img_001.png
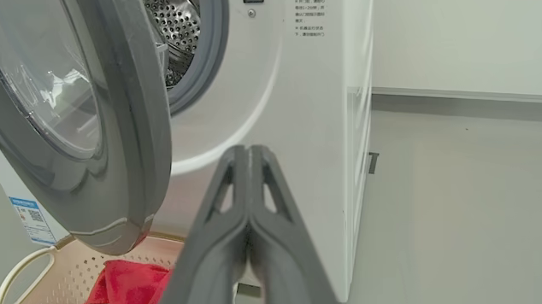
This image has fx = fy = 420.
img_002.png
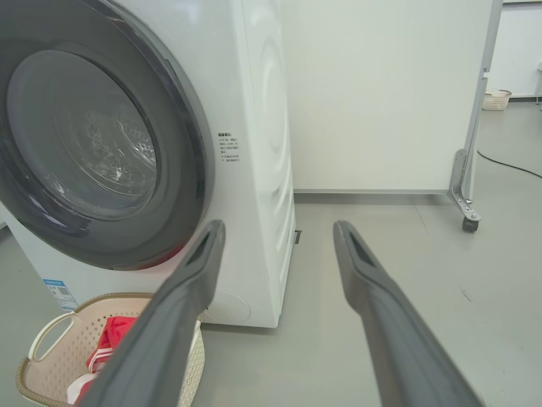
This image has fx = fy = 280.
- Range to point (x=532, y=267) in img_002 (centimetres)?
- Roughly 73.5 centimeters.
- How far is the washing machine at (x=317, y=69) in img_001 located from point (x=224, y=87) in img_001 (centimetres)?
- 11.4 centimeters or so.
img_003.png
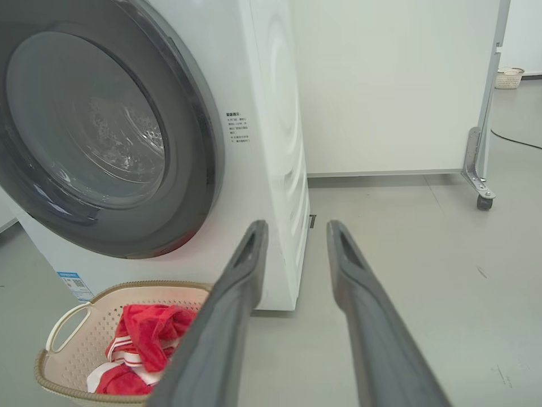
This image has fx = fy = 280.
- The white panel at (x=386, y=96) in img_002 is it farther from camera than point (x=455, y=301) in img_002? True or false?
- true
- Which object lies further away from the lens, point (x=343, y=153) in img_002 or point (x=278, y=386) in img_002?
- Point (x=343, y=153) in img_002 is the more distant one.
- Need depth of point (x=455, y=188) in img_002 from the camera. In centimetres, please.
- 99.1 centimeters, roughly.
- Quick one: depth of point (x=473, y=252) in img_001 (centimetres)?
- Roughly 72.3 centimeters from the viewpoint.
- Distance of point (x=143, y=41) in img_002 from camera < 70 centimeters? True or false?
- true
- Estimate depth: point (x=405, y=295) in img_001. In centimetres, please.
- Roughly 65.6 centimeters.
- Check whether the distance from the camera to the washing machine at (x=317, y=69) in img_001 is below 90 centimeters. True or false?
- true
